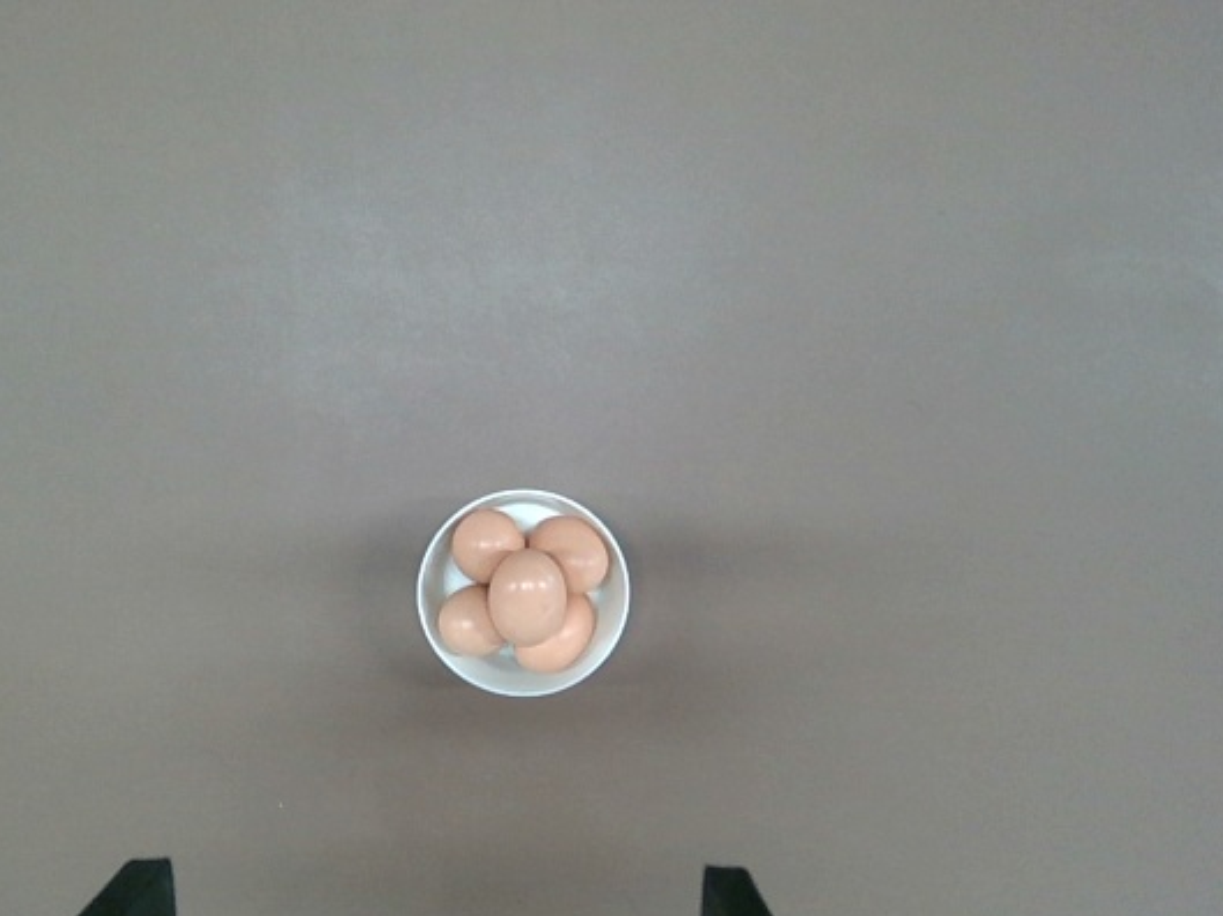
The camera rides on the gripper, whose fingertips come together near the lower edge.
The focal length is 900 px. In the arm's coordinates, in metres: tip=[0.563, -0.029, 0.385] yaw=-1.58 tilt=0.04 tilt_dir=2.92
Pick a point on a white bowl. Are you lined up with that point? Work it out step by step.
White bowl: pixel (495, 671)
Spot straight below the gripper: (484, 573)
Offset right in the picture ≈ 0.006 m
Offset up in the picture ≈ -0.060 m
Picture right, in the arm's axes = (cos(yaw), sin(yaw)) = (cos(-1.58), sin(-1.58)) = (-0.009, -1.000)
Picture up, in the arm's axes = (-sin(yaw), cos(yaw)) = (1.000, -0.009)
Move = offset right × picture right + offset up × picture up = 0.006 × (-0.009, -1.000) + (-0.060) × (1.000, -0.009) = (-0.060, -0.005) m
New position = tip + move = (0.563, -0.029) + (-0.060, -0.005) = (0.503, -0.034) m
Length of the move = √((-0.060)² + (-0.005)²) = 0.060 m
Lined up (within 0.02 m)? 0.060 ≥ 0.02, so no
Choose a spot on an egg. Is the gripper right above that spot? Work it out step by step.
Egg: pixel (528, 588)
Spot straight below the gripper: (484, 573)
Offset right in the picture ≈ 0.024 m
Offset up in the picture ≈ -0.005 m
Picture right, in the arm's axes = (cos(yaw), sin(yaw)) = (cos(-1.58), sin(-1.58)) = (-0.009, -1.000)
Picture up, in the arm's axes = (-sin(yaw), cos(yaw)) = (1.000, -0.009)
Move = offset right × picture right + offset up × picture up = 0.024 × (-0.009, -1.000) + (-0.005) × (1.000, -0.009) = (-0.005, -0.024) m
New position = tip + move = (0.563, -0.029) + (-0.005, -0.024) = (0.558, -0.053) m
Length of the move = √((-0.005)² + (-0.024)²) = 0.025 m
Lined up (within 0.02 m)? 0.025 ≥ 0.02, so no
